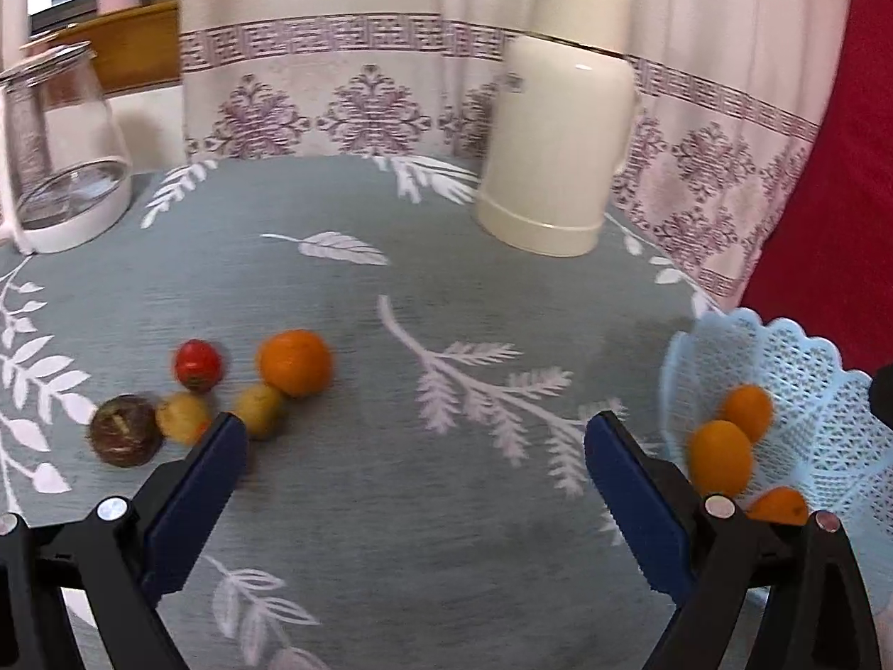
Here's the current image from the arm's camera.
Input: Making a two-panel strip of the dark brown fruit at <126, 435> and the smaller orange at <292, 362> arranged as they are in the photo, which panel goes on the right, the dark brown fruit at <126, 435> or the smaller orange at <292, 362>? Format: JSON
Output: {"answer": "the smaller orange"}
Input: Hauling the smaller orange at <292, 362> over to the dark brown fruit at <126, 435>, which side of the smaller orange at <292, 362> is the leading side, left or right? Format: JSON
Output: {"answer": "left"}
